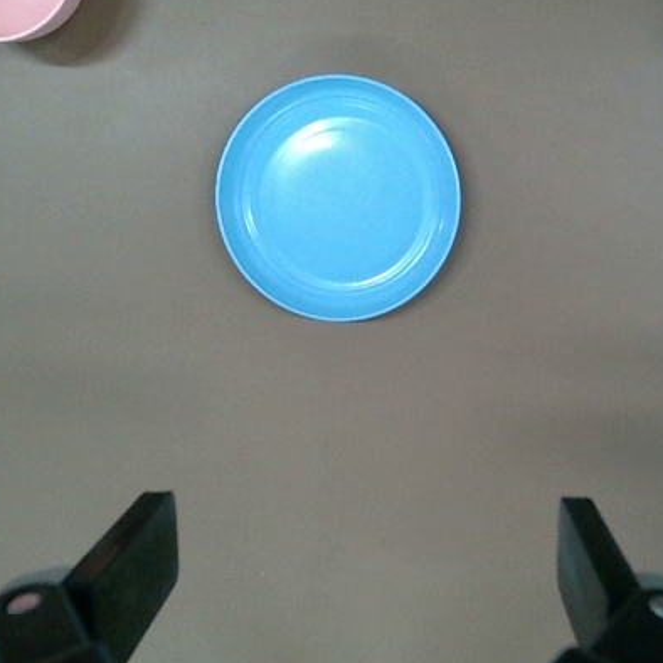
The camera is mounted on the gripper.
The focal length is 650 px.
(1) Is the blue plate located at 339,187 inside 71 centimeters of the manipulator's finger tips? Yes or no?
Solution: yes
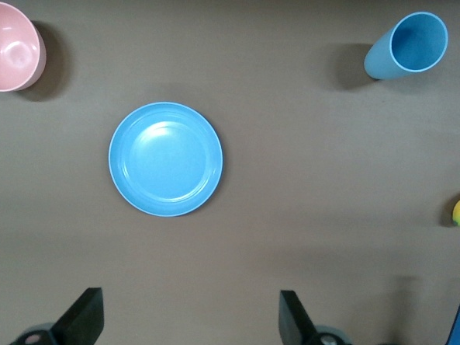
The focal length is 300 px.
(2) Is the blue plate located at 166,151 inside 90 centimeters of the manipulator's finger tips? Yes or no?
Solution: yes
